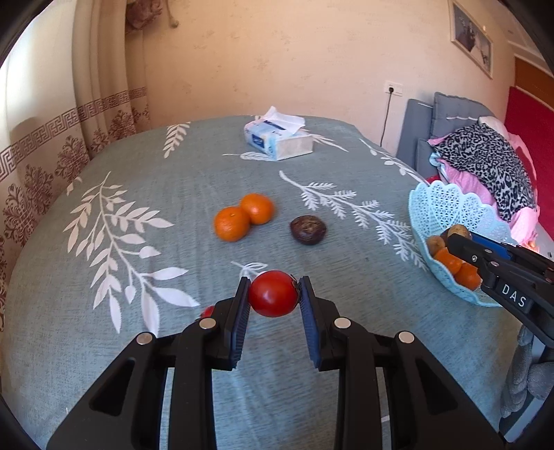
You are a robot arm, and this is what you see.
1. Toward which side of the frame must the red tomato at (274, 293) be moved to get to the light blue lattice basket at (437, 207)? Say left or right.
right
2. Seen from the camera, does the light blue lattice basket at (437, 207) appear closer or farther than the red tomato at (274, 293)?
farther
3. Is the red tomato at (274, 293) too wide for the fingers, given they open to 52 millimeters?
no
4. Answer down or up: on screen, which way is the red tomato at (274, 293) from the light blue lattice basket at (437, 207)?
down
